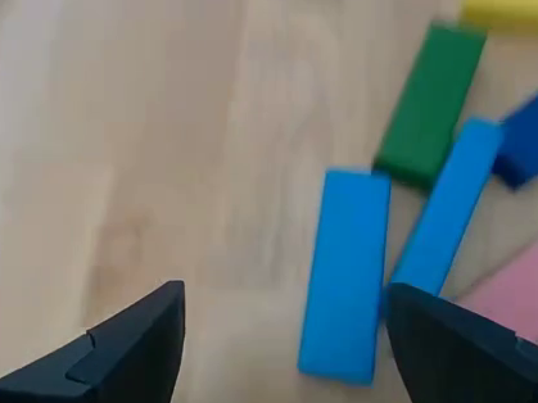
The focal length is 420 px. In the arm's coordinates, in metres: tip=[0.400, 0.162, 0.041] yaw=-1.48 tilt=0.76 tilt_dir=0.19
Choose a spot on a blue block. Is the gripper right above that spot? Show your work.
Blue block: pixel (343, 276)
Where the gripper would land: (291, 336)
Gap right in the image ≈ 0.019 m
Gap up in the image ≈ 0.017 m
Image right, in the arm's axes = (cos(yaw), sin(yaw)) = (cos(-1.48), sin(-1.48)) = (0.091, -0.996)
Image up, in the arm's axes = (-sin(yaw), cos(yaw)) = (0.996, 0.091)
Move = gap right · image right + gap up · image up = 0.019 · (0.091, -0.996) + 0.017 · (0.996, 0.091) = (0.019, -0.017) m
Goal = tip + move = (0.400, 0.162) + (0.019, -0.017) = (0.419, 0.145) m
Distance to move = √(0.019² + (-0.017)²) = 0.025 m
Lined up (within 0.02 m)? 0.025 ≥ 0.02, so no
